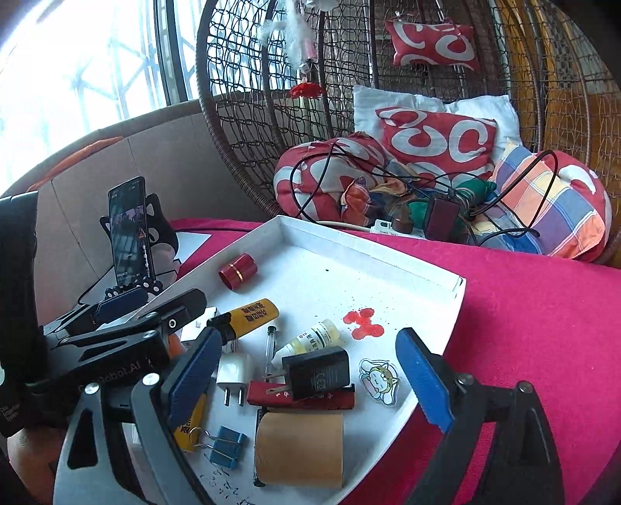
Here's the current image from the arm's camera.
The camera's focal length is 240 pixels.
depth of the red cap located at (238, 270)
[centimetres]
~26.9 cm
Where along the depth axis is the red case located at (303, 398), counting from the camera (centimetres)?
~14.5 cm
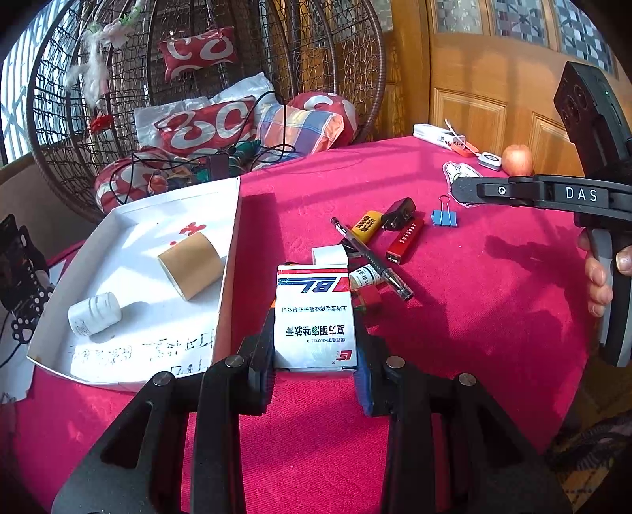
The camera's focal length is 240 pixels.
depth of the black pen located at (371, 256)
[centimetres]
~20.5 cm
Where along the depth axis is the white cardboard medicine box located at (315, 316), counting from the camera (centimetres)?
~9.6 cm
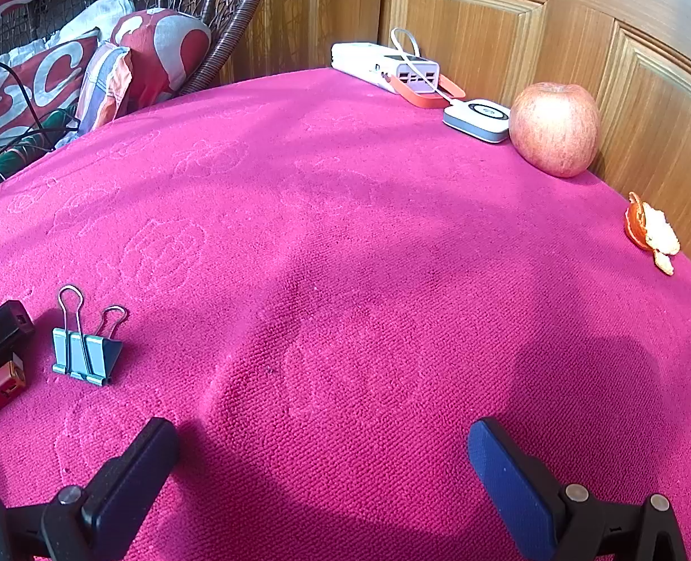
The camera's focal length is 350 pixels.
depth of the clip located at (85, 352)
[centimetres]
~10.8 cm
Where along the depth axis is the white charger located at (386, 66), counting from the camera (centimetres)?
~33.8 cm
